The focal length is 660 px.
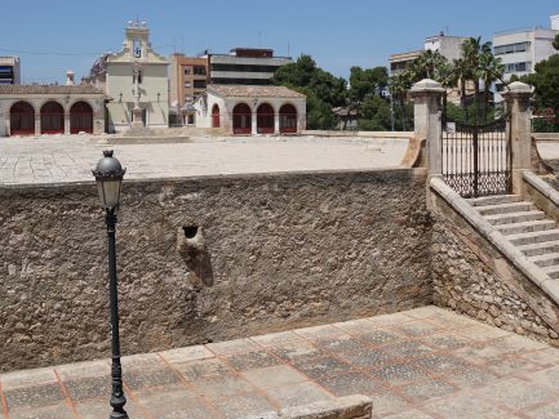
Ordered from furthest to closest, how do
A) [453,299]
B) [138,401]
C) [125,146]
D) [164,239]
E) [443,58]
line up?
1. [443,58]
2. [125,146]
3. [453,299]
4. [164,239]
5. [138,401]

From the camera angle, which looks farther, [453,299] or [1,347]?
[453,299]

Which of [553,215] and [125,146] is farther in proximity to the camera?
[125,146]

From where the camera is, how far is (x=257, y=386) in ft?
25.2

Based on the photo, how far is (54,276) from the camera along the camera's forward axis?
8312 mm

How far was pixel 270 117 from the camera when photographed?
54430mm

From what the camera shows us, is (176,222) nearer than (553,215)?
Yes

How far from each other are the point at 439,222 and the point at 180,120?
223ft

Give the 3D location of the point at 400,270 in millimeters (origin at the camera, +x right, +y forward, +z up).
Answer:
(1955, 10643, -972)

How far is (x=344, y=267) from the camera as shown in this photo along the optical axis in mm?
10173

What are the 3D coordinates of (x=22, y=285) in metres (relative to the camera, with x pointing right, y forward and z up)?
(-3.13, 8.17, -0.92)

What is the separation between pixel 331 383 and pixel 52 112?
46492 mm

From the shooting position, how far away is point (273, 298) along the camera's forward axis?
380 inches

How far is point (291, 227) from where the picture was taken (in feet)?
31.9

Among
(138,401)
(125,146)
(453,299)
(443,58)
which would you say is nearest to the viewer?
(138,401)

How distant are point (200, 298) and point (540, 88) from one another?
38.7m

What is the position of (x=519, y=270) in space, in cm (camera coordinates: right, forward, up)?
(331, 908, -83)

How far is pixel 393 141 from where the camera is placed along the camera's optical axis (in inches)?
1114

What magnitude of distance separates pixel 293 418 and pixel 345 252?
4709 millimetres

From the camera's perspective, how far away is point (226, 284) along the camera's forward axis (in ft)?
30.5

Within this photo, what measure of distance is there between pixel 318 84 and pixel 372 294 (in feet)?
212

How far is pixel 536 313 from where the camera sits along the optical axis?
8.95m

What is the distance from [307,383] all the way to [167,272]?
97.3 inches
